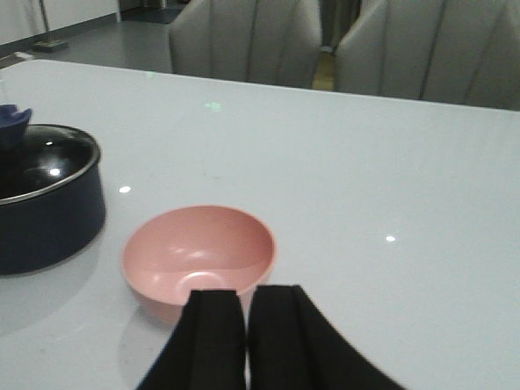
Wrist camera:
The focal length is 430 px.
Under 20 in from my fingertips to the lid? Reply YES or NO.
YES.
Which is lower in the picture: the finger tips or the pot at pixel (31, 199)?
The finger tips.
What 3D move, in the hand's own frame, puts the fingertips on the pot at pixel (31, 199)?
Left: 7.3 in, down: 2.5 in and forward: 10.3 in.
